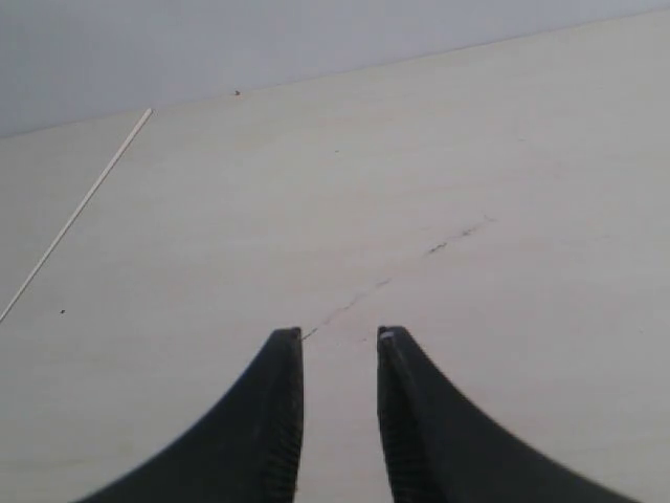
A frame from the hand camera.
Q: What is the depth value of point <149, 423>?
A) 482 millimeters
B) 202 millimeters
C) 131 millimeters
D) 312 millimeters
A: D
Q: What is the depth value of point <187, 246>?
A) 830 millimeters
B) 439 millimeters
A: B
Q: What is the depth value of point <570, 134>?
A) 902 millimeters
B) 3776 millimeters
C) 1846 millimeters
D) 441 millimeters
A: D
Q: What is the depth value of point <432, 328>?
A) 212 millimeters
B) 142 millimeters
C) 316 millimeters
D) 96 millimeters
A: C
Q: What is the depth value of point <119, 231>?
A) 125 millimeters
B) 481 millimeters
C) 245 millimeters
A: B
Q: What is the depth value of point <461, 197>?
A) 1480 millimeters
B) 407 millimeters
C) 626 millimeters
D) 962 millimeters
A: B
